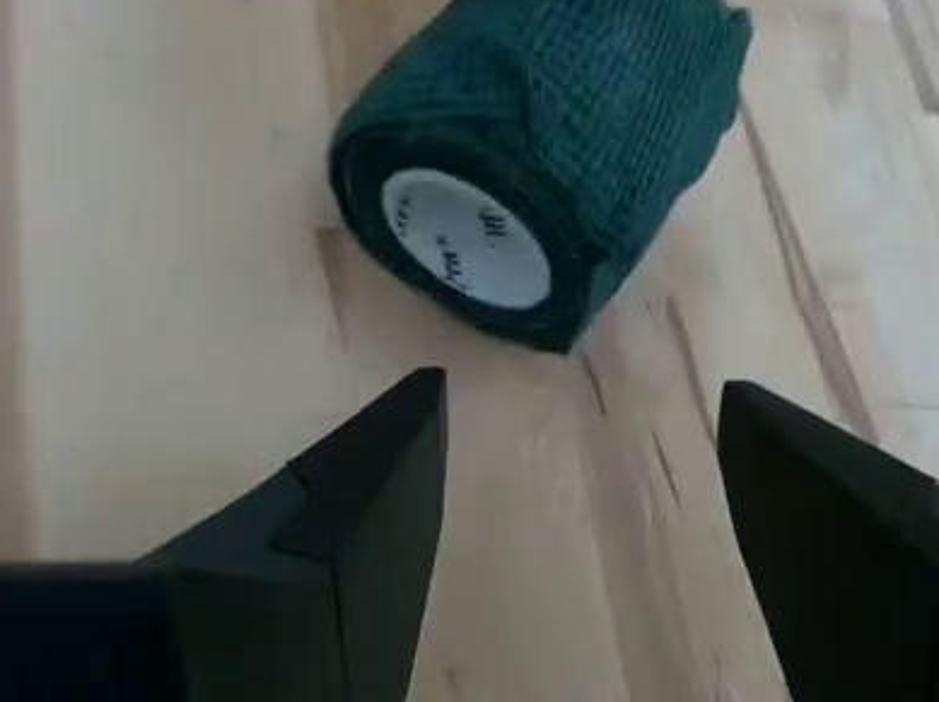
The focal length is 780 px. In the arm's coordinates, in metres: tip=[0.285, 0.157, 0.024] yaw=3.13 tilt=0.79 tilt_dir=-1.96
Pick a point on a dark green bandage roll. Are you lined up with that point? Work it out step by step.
Dark green bandage roll: at (539, 121)
Spot straight below the gripper: (513, 438)
Offset right in the image ≈ -0.014 m (measured parallel to the ground, though from here the point appears right of the landing spot)
Offset up in the image ≈ 0.033 m
Image right, in the arm's axes = (cos(yaw), sin(yaw)) = (cos(3.13), sin(3.13)) = (-1.000, 0.012)
Image up, in the arm's axes = (-sin(yaw), cos(yaw)) = (-0.012, -1.000)
Move = offset right · image right + offset up · image up = -0.014 · (-1.000, 0.012) + 0.033 · (-0.012, -1.000) = (0.014, -0.033) m
New position = tip + move = (0.285, 0.157) + (0.014, -0.033) = (0.299, 0.124) m
Distance to move = √(0.014² + (-0.033)²) = 0.036 m
Lined up (within 0.02 m)? 0.036 ≥ 0.02, so no
